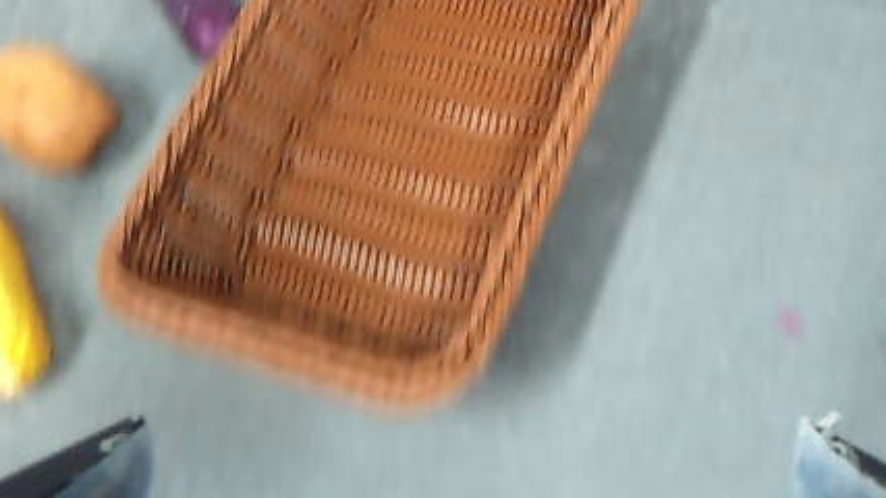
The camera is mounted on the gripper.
(1) how much sideways and how much vertical for the gripper to target the eggplant
Roughly is fine.
Solution: left: 16 cm, up: 2 cm
(2) Distance from the jaw tips to the reddish-brown woven wicker basket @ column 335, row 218 along the approach axis? Roughly is fine.
Solution: 32 cm
(3) Distance from the end of the fingers to the potato @ column 38, row 104, please. Roughly is fine.
Solution: 44 cm
(4) What's the remaining forward stroke to the eggplant? Roughly is fine.
Solution: 40 cm
(5) Relative to where the hand is now, is the reddish-brown woven wicker basket left or right?
Solution: left
